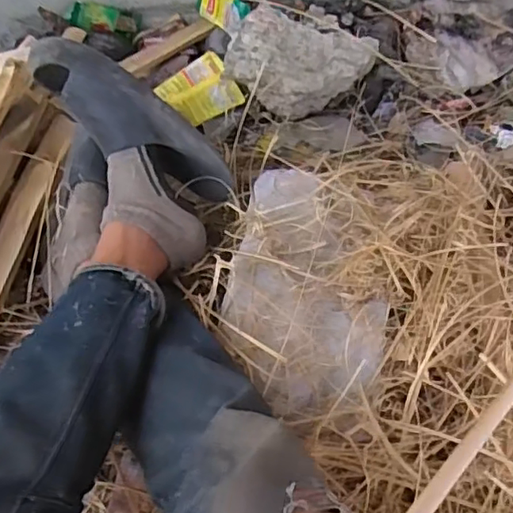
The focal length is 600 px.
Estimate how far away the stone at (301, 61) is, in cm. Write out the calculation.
Edge pixels: (233, 34), (360, 79)
Real size ≈ 22.3 cm
Size in pixels = √((360 − 233)² + (79 − 34)²) = 135 px
Distance from the camera = focal length × real size / size in pixels = 600 × 22.3 / 135 = 99.1 cm
